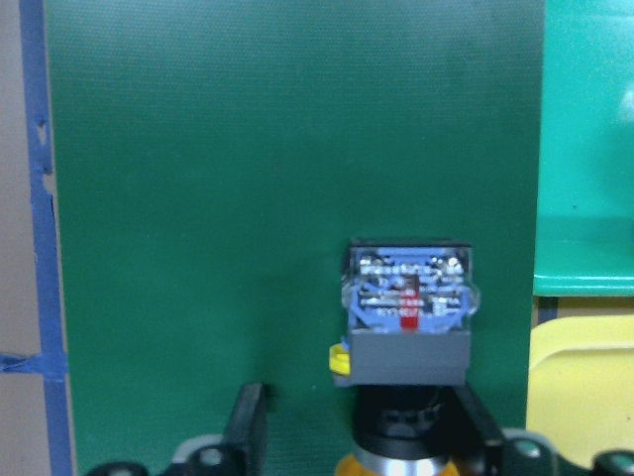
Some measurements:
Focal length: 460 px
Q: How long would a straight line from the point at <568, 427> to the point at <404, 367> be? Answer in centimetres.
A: ~16 centimetres
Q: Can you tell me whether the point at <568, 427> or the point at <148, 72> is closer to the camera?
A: the point at <148, 72>
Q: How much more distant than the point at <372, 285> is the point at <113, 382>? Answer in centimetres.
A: ~2 centimetres
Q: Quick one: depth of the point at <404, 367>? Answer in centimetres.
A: ~12 centimetres
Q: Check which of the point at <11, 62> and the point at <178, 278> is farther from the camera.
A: the point at <11, 62>
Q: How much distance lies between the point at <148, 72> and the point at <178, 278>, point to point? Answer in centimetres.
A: ~6 centimetres
